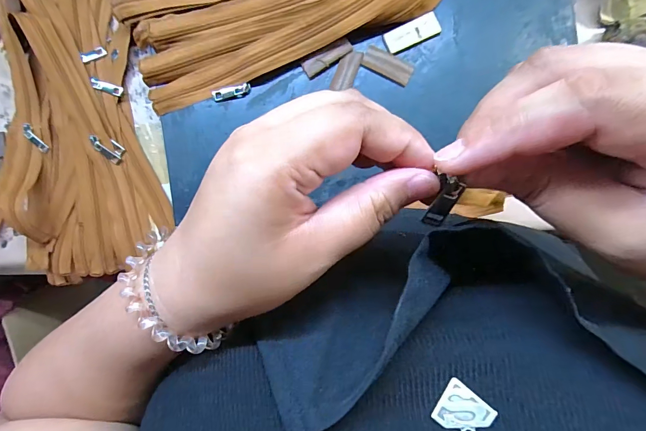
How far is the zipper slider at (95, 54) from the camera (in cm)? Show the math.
Endpoints: (81, 59), (106, 50)
True size: about 3.0 cm
Size in the image = sqrt((106 - 81)^2 + (59 - 50)^2) = 27 px
Focal length: about 350 px
Distance from the camera = focal length * true size / size in the image = 350 * 3.0 / 27 = 38.9 cm
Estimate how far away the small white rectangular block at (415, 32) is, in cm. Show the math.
Endpoints: (385, 45), (438, 21)
True size: about 5.6 cm
Size in the image = sqrt((438 - 385)^2 + (45 - 21)^2) = 58 px
Distance from the camera = focal length * true size / size in the image = 350 * 5.6 / 58 = 33.8 cm
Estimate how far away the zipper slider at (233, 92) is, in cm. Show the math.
Endpoints: (211, 96), (251, 87)
True size: about 4.2 cm
Size in the image = sqrt((251 - 211)^2 + (96 - 87)^2) = 41 px
Distance from the camera = focal length * true size / size in the image = 350 * 4.2 / 41 = 35.9 cm
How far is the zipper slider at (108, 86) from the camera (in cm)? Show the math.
Endpoints: (90, 82), (123, 93)
True size: about 4.0 cm
Size in the image = sqrt((123 - 90)^2 + (93 - 82)^2) = 35 px
Distance from the camera = focal length * true size / size in the image = 350 * 4.0 / 35 = 40.0 cm
